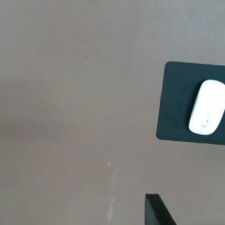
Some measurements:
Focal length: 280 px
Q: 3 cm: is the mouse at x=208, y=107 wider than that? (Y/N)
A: Y
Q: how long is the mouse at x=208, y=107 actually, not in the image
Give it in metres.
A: 0.109 m
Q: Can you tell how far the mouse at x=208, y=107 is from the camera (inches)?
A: 21.4 in
